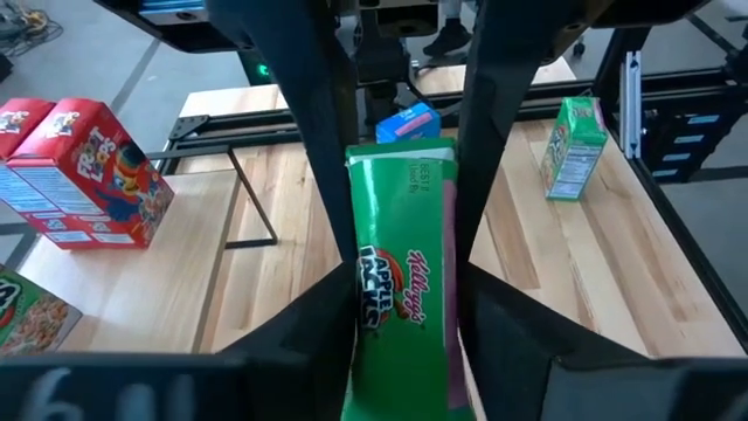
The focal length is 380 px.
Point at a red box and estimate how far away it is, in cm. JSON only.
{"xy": [78, 159], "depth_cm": 29.1}
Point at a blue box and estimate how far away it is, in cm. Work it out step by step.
Location: (414, 123)
Opposite edges: (377, 126), (440, 119)
Span in the image = √((440 - 377)² + (126 - 119)²) = 63 px
Physical span ≈ 8.1 cm
Distance = focal length · physical span / span in the image = 380 · 8.1 / 63 = 48.9 cm
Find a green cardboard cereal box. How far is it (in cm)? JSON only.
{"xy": [406, 385], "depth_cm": 8.4}
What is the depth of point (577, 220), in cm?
51.4
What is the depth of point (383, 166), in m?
0.09
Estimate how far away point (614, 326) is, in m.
0.42
